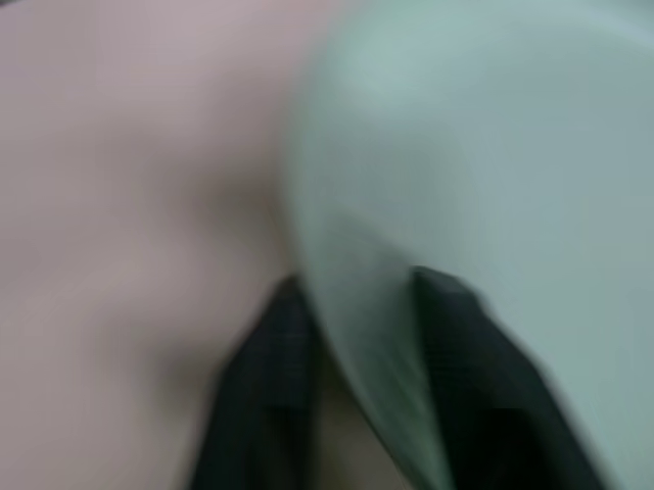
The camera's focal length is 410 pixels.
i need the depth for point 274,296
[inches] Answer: 3.2
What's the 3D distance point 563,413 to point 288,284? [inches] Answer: 2.1
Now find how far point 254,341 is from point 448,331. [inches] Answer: 1.4
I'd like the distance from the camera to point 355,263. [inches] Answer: 3.7
